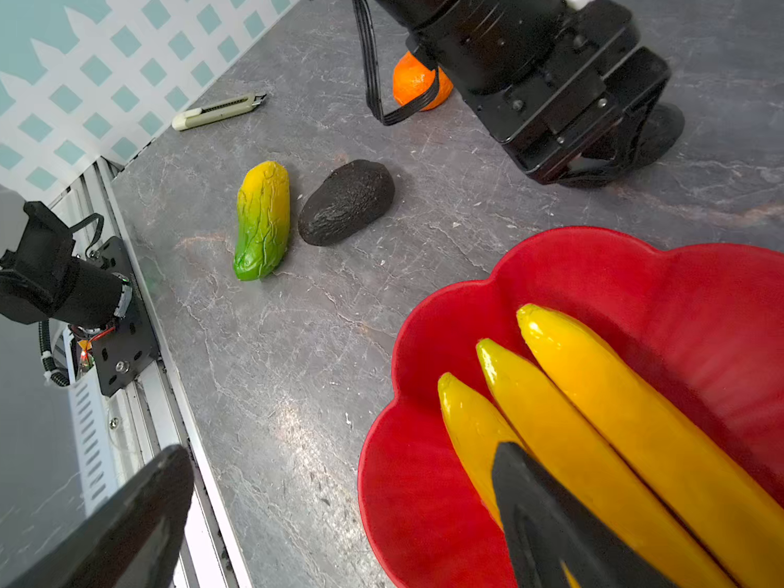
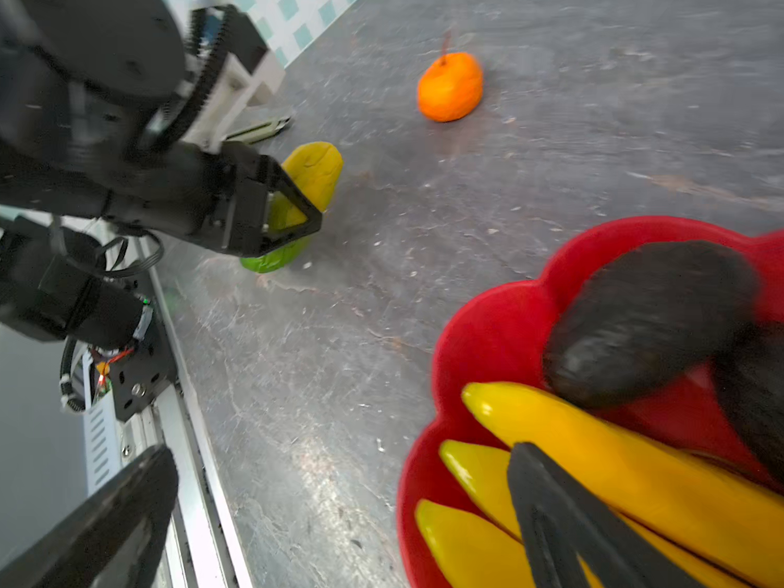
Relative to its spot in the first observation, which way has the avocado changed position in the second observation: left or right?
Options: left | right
right
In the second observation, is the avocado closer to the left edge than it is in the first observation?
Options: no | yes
no
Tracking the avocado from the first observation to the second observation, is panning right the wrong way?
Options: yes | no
no
